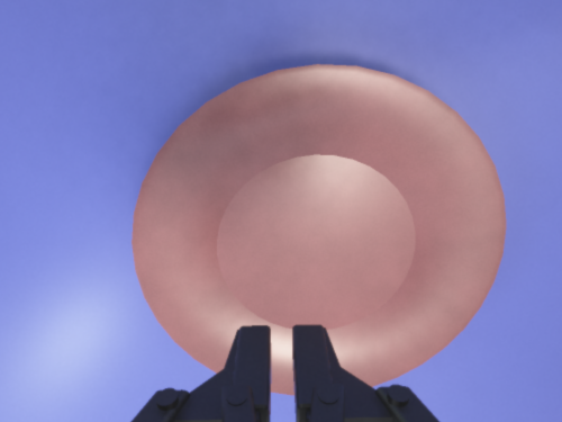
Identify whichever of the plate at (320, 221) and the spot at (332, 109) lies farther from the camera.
Probably the plate at (320, 221).
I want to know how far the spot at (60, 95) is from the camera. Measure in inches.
The camera is 6.7 inches from the spot at (60, 95).
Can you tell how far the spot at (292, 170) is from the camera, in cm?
18.1 centimetres.
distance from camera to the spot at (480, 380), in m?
0.244 metres or so.
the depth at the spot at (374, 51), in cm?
I'd say 16.5 centimetres.
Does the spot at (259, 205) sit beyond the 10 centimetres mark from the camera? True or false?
True
